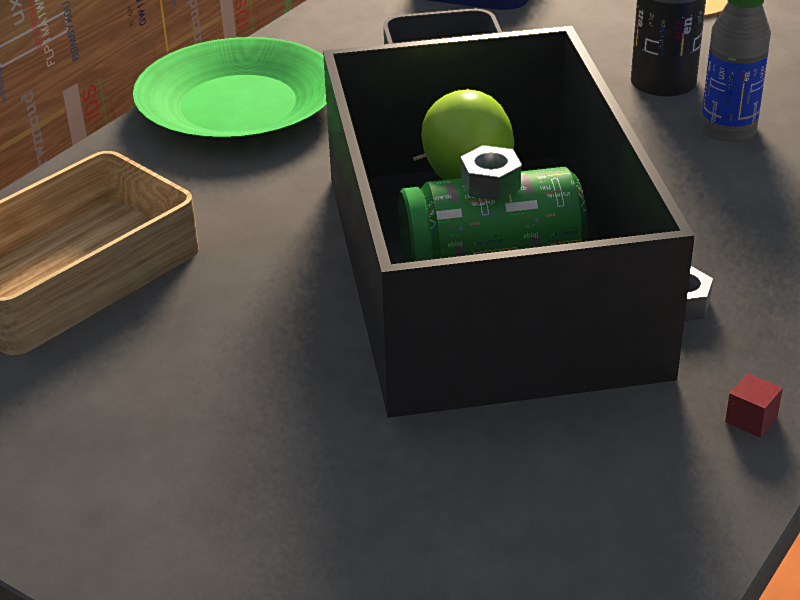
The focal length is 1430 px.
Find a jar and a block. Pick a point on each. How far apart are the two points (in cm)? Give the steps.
Jar: at (491, 222), depth ≈ 102.6 cm
Block: at (753, 405), depth ≈ 91.6 cm
Gap in the image plane ≈ 20.3 cm
Depth gap = 102.6 − 91.6 = 11.0 cm
Straight-line distance = √(gap in the image plane² + depth gap²) = √(20.3² + 11.0²) = 23.1 cm
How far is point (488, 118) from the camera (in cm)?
105.7
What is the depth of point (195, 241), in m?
1.10
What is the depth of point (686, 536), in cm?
85.9
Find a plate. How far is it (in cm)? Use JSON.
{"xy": [233, 87], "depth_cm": 131.2}
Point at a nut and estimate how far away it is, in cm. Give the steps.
Pixel: (491, 173)
Opposite edges: (461, 173), (520, 173)
Size in the image = 520 − 461 = 59 px
True size ≈ 4.2 cm
Distance from the camera = focal length × true size / size in the image = 1430 × 4.2 / 59 = 101.8 cm
